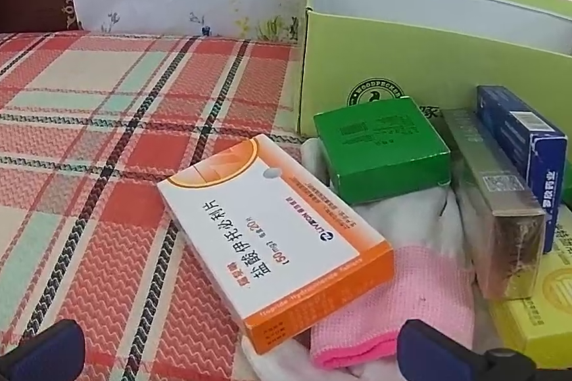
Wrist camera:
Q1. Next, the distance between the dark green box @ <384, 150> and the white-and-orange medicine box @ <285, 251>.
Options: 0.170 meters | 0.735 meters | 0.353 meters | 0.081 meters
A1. 0.081 meters

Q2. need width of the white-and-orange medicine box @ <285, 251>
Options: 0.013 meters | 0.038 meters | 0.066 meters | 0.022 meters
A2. 0.066 meters

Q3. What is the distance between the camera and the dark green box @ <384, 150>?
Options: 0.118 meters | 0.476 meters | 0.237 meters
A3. 0.237 meters

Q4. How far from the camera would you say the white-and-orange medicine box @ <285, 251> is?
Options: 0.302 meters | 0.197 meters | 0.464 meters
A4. 0.197 meters

